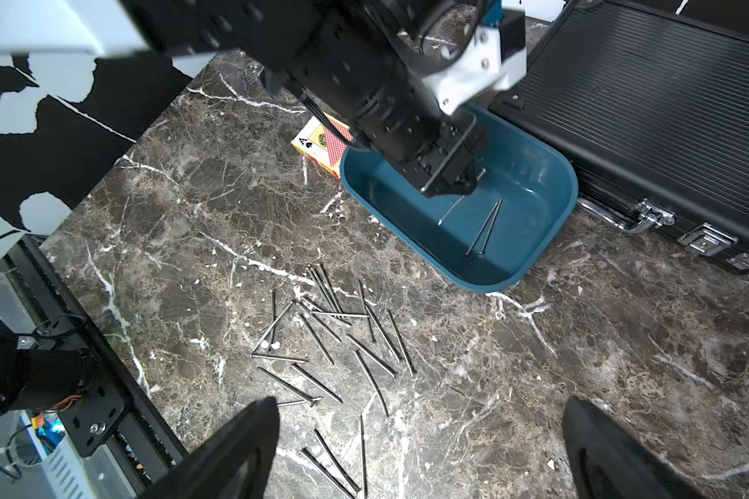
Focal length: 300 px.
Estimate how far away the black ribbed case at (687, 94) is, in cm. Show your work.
Actual size: about 20.8 cm
Edge pixels: (627, 216), (720, 29)
Size in pixels = sqrt((720 - 627)^2 + (216 - 29)^2) = 209 px
Depth = focal length * actual size / size in pixels = 300 * 20.8 / 209 = 29.9 cm
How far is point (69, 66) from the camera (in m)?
0.471
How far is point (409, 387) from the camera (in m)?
0.314
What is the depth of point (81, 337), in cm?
40.7
